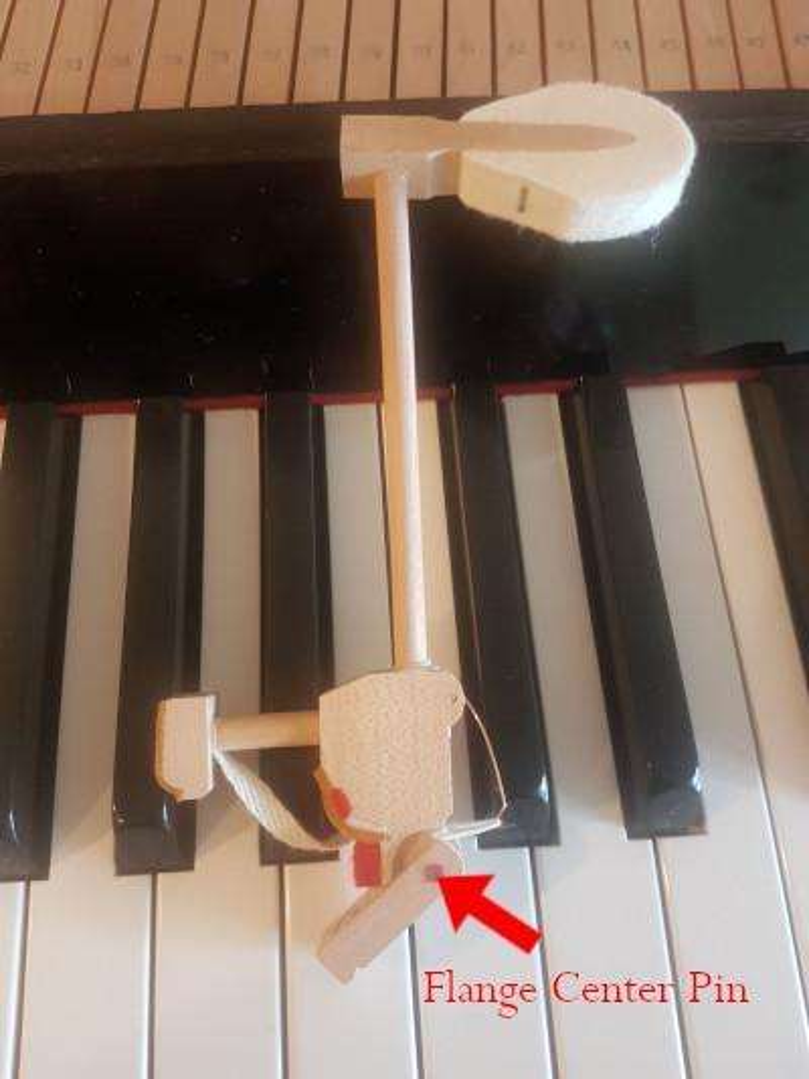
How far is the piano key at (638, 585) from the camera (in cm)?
16.5
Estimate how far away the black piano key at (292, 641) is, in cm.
16.2
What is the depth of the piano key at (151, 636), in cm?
16.1
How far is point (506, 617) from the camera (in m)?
0.159
